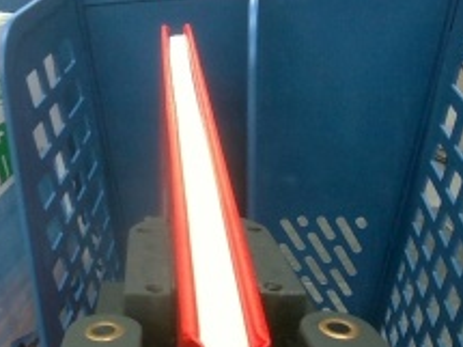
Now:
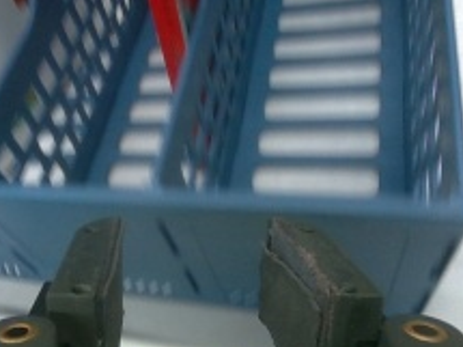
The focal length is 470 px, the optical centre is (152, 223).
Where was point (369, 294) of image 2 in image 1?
on the gripper
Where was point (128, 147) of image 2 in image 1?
out of view
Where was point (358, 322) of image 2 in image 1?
on the gripper
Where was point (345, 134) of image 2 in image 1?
out of view
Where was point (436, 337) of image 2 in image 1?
on the gripper
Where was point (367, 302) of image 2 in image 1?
on the gripper
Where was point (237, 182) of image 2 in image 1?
out of view
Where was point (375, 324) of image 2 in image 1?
on the gripper
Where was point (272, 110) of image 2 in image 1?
out of view
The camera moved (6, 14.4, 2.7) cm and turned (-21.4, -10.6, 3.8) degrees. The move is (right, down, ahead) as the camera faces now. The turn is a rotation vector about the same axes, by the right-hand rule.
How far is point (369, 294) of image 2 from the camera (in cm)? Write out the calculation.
Match in image 1: it moves with the camera, so can't triangulate
Depth by eye ≈ 7.0 cm
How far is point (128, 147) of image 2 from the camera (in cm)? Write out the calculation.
Match in image 1: out of view, so can't triangulate
Depth by eye ≈ 27.5 cm
